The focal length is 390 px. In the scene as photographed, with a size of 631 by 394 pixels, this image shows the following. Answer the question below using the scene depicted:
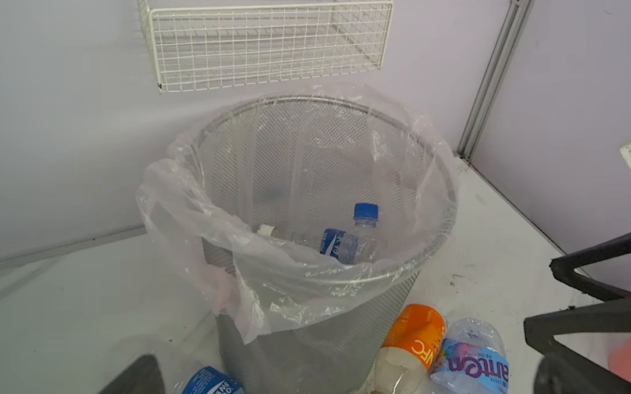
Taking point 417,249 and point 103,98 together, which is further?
point 103,98

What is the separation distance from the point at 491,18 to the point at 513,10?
0.048m

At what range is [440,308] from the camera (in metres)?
0.625

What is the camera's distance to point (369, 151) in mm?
478

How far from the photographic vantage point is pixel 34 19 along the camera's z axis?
458 mm

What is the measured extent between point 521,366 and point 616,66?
49.5cm

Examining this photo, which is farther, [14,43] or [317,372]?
[14,43]

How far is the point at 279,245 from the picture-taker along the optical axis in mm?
310

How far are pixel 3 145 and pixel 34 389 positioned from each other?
0.911ft

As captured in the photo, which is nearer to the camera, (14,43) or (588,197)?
(14,43)

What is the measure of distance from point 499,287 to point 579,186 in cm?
27.5

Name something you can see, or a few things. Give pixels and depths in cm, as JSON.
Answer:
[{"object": "blue-capped bottle", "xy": [351, 235], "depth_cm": 51.8}]

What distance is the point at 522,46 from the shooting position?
30.27 inches

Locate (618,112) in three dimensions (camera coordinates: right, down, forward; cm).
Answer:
(53.6, -13.9, 63.3)

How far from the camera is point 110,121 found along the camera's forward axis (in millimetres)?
569

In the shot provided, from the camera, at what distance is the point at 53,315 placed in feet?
1.859

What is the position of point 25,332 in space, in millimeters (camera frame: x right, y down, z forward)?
(-358, 153, 547)

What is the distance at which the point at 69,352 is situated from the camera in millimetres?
535
